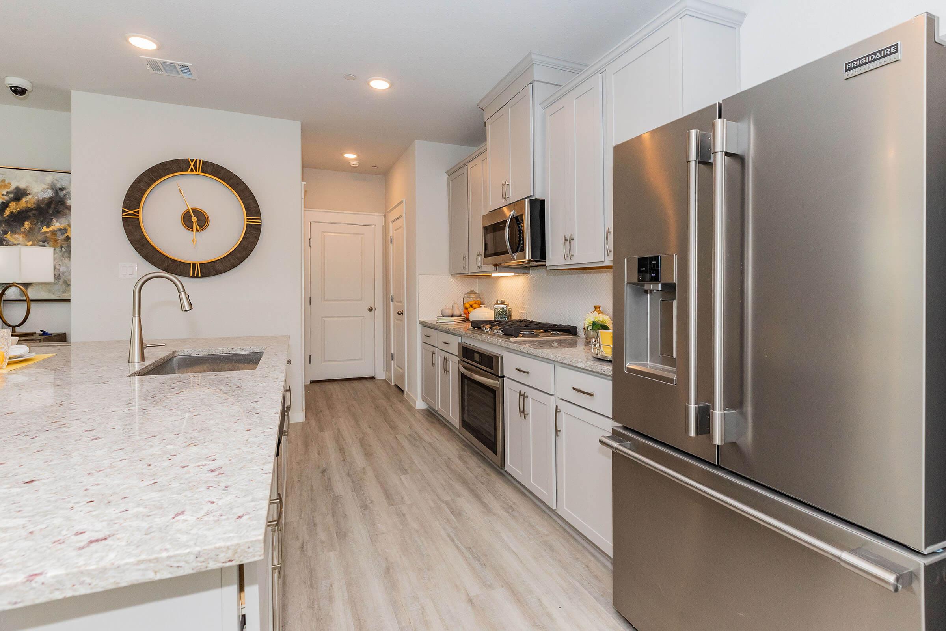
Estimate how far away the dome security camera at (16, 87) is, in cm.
324.8
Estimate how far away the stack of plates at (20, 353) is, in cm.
193.1
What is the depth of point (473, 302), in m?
4.525
